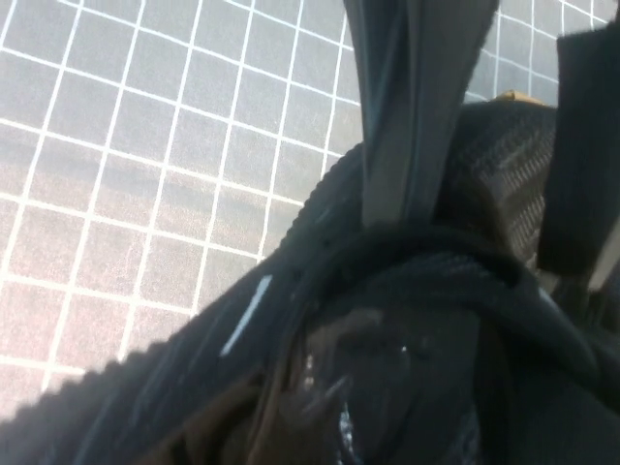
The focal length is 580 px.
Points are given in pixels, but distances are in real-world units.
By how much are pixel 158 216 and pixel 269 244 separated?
8.1 cm

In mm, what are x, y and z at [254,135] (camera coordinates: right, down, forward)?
(-35, -78, 435)

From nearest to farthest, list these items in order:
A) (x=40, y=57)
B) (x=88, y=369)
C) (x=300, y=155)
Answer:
(x=88, y=369) < (x=40, y=57) < (x=300, y=155)

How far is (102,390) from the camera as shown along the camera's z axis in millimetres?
359

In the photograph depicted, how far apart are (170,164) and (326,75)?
0.153 m

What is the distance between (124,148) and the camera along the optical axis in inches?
15.57

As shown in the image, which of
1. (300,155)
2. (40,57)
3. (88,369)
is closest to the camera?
(88,369)

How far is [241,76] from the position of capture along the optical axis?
44.2 cm

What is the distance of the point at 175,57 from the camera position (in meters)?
0.424

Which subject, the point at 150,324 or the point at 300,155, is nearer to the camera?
the point at 150,324

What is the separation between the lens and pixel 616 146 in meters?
0.137

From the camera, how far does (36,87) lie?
382mm

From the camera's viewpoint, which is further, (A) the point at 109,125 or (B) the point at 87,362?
(A) the point at 109,125

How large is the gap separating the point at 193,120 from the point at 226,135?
25 mm

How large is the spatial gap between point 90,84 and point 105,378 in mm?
194

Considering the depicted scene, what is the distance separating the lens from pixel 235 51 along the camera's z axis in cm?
44.5

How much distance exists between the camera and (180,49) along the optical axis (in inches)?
16.82

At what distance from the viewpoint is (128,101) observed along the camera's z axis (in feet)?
1.324

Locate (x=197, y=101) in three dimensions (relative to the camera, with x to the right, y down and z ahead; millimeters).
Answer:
(-76, -100, 423)

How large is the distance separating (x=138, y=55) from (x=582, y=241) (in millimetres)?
353

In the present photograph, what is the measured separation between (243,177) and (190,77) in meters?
0.083

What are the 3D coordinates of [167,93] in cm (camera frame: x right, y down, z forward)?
(-9.5, -10.4, 41.6)

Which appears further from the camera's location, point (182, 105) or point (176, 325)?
point (182, 105)
